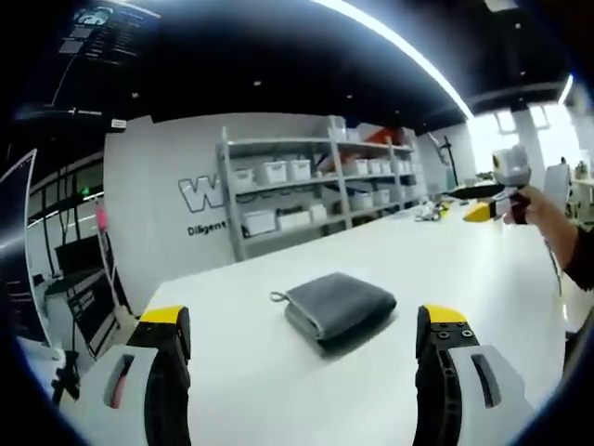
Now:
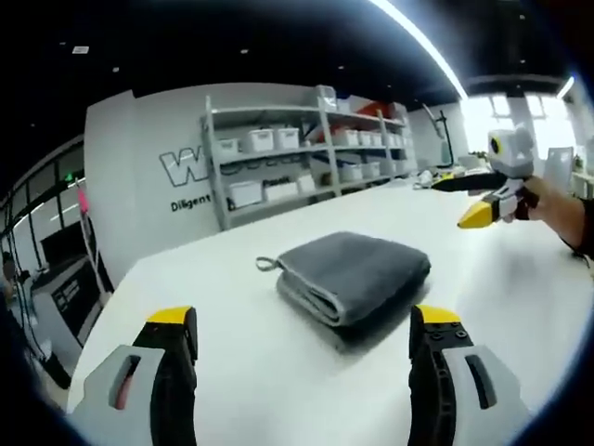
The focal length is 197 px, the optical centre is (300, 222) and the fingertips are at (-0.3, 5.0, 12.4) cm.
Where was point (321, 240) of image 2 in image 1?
[320, 279]
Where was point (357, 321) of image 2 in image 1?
[332, 337]
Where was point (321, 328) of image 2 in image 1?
[312, 343]
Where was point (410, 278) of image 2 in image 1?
[374, 311]
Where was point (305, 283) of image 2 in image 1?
[303, 313]
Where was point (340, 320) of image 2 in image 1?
[320, 336]
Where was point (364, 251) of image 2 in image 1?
[347, 290]
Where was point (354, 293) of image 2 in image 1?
[331, 319]
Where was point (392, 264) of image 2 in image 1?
[363, 300]
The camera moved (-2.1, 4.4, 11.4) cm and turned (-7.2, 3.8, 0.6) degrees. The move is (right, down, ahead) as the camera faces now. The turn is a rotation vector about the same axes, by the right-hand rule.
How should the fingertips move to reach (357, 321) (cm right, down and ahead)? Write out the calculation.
Same point in image 1: (332, 337)
Lens distortion: large, but it has little effect on this depth
Without the rotation = (332, 337) rotated by (7.2, -3.8, -0.6) degrees = (318, 305)
Disparity in x = 318 - 357 = -39 px
Pixels from centre = 318 - 300 = 18 px
Depth = (focal length * move right - pixels from centre * move ahead) / disparity = (197 * (-2.1) - 18 * 11.4) / (-39) = (-413.7 - 205.2) / (-39) = -618.9 / (-39) = 15.9 cm
Right of the camera ≈ 5.2 cm
Down from the camera ≈ 9.1 cm
From the fingertips = (right, down, depth) - fingertips = (5.2, 9.1, 15.9) - (-0.3, 5.0, 12.4) = (5.5, 4.1, 3.5) cm
Would the fingertips close on that exact spot? no
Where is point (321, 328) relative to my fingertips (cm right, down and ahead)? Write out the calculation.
Same point in image 1: (312, 343)
Lens distortion: large, but it has little effect on this depth
Without the rotation = (312, 343) rotated by (7.2, -3.8, -0.6) degrees = (300, 311)
Disparity in x = 300 - 321 = -21 px
Pixels from centre = 300 - 300 = 0 px
Depth = (focal length * move right - pixels from centre * move ahead) / disparity = (197 * (-2.1) - 0 * 11.4) / (-21) = (-413.7 - 0) / (-21) = -413.7 / (-21) = 19.7 cm
Right of the camera ≈ 2.3 cm
Down from the camera ≈ 11.9 cm
From the fingertips = (right, down, depth) - fingertips = (2.3, 11.9, 19.7) - (-0.3, 5.0, 12.4) = (2.6, 6.9, 7.3) cm
Would the fingertips close on that exact spot? no
